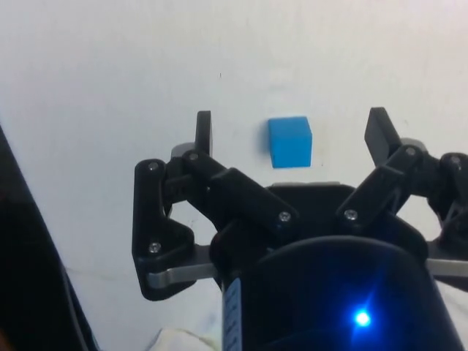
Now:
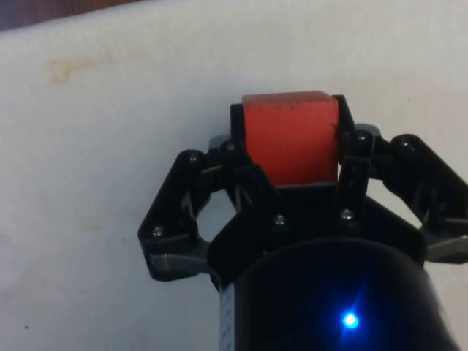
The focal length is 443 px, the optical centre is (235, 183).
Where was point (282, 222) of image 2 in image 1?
moved
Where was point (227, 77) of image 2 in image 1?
out of view
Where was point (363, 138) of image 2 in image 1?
moved
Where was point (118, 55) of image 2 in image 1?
out of view
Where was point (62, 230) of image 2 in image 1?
out of view
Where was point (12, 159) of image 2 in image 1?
out of view
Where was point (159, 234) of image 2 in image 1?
moved
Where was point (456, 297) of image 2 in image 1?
out of view
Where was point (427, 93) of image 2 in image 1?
out of view
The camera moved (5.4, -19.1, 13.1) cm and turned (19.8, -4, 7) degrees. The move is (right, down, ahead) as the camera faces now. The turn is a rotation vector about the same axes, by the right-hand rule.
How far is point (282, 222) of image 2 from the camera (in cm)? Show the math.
In image 1: it moved, so can't triangulate
Depth by eye ≈ 13.8 cm
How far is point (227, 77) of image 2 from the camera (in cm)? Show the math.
In image 1: out of view, so can't triangulate
Depth by eye ≈ 32.6 cm
